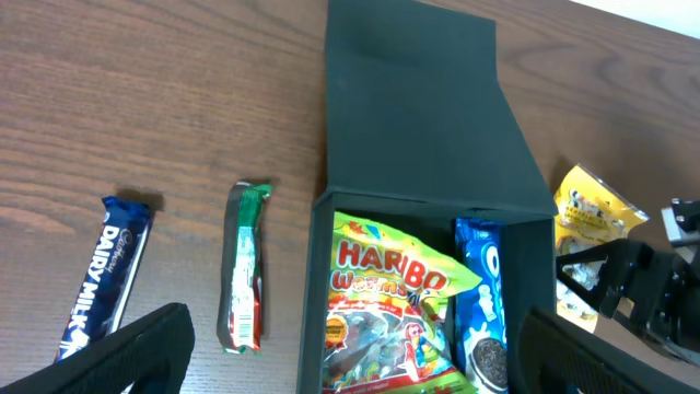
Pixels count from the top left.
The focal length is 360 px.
### How far past the fingertips, in the pointing direction, is the blue Oreo packet located at (479, 319) in centimetres? Answer in JSON.
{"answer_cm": 16}

### By how much, and which way, is the blue Oreo packet located at (479, 319) off to the side of the gripper in centimetres? Answer in JSON. Positive means right.
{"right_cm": 11}

